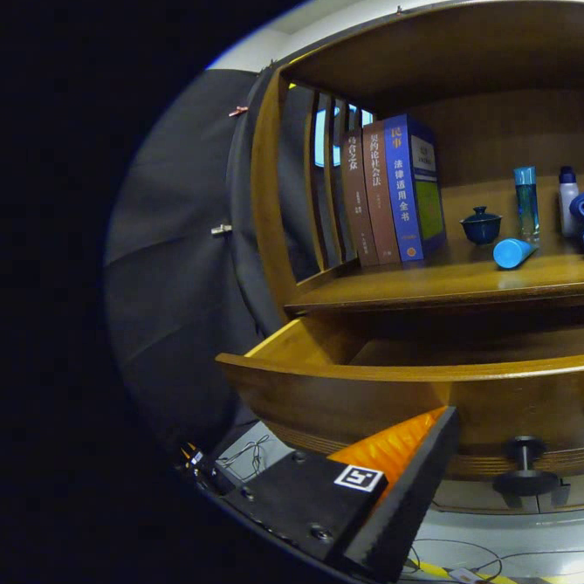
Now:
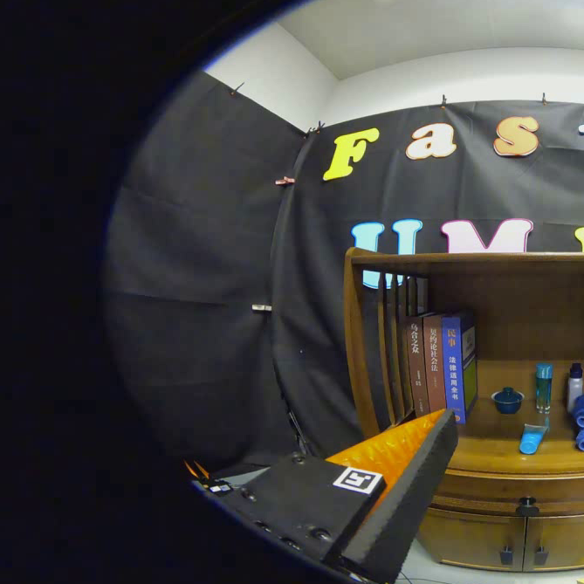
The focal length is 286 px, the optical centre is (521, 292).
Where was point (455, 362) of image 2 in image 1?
[402, 167]
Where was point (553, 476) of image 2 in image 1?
[553, 289]
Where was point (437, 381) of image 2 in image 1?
[381, 198]
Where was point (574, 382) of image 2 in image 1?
[567, 188]
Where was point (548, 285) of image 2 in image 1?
[519, 98]
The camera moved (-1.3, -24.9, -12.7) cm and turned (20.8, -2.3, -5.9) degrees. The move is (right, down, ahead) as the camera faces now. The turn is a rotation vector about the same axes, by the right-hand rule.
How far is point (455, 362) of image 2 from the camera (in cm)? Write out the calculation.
Match in image 1: (402, 167)
Lens distortion: too large to triangulate
Depth by eye ~ 55.5 cm
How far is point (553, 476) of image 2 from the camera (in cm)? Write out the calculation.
Match in image 1: (553, 289)
Lens distortion: too large to triangulate
Depth by eye ~ 36.3 cm
